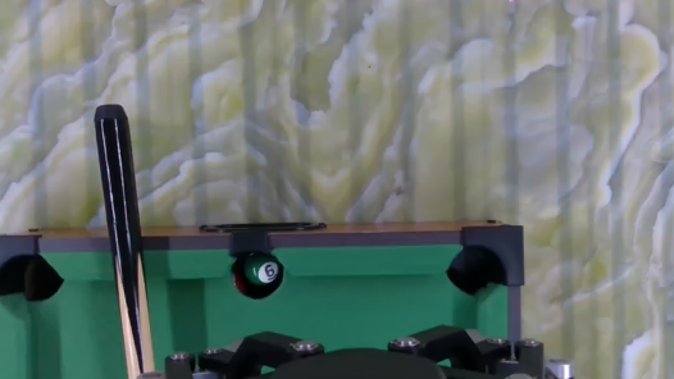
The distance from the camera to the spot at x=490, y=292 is 0.38 m.
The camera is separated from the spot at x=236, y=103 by 0.45 m.
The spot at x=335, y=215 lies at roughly 0.45 m from the camera.
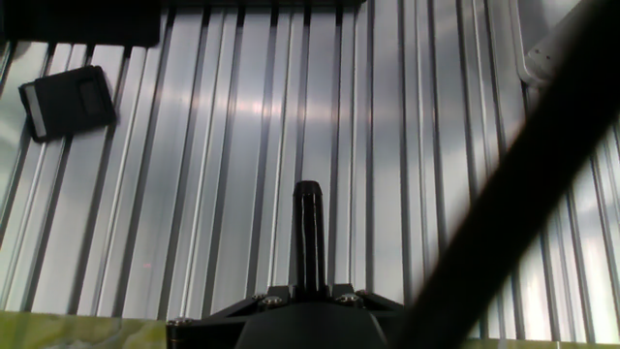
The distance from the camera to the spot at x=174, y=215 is 0.44 m.
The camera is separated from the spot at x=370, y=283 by 0.45 m.
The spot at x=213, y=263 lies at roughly 0.43 m from the camera.
